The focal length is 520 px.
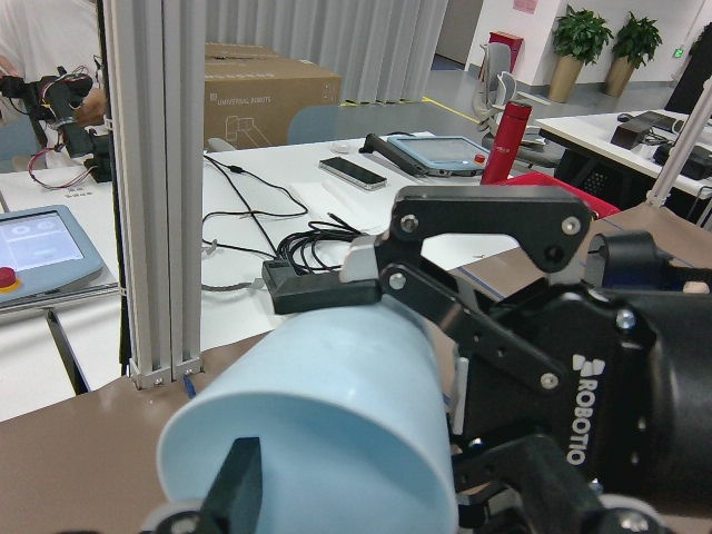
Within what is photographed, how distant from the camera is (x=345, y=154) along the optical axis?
1.371 m

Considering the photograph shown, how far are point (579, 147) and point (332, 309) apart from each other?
2032mm

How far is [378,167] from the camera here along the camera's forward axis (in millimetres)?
1331

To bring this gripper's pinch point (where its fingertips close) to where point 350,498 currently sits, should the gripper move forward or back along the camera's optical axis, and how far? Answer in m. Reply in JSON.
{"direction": "back", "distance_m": 0.024}

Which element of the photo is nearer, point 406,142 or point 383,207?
point 383,207

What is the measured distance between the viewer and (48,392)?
0.588 metres

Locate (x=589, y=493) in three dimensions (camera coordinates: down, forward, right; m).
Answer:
(0.051, 0.117, 0.052)

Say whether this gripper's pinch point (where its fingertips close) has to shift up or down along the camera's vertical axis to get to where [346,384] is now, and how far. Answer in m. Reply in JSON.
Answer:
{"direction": "up", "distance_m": 0.029}

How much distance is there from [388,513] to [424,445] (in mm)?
28

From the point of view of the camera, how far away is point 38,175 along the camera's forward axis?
1000mm

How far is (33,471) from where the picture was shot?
17.01 inches

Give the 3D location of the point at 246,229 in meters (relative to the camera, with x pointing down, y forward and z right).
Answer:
(-0.074, 0.969, -0.211)

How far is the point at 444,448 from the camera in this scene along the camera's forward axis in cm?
13.2

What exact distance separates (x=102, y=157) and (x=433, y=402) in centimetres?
106.5

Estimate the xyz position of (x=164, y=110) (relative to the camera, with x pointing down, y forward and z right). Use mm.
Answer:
(-117, 381, -144)

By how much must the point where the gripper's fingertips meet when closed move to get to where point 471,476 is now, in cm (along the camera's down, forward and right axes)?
(1.2, 1.3, 2.5)

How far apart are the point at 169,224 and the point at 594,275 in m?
0.329

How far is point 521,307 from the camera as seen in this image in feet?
0.569

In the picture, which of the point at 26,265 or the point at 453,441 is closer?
the point at 453,441

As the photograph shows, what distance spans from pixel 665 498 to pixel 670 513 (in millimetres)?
11

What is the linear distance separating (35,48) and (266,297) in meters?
0.979

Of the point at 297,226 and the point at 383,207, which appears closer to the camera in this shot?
the point at 297,226

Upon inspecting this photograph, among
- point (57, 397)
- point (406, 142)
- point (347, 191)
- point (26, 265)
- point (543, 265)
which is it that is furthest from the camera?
point (406, 142)

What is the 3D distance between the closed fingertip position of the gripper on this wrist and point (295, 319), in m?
0.054

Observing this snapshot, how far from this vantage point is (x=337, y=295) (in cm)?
17.2

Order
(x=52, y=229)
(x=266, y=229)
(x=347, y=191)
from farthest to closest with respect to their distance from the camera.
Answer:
(x=347, y=191), (x=266, y=229), (x=52, y=229)

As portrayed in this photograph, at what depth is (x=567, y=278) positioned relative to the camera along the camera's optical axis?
0.554ft
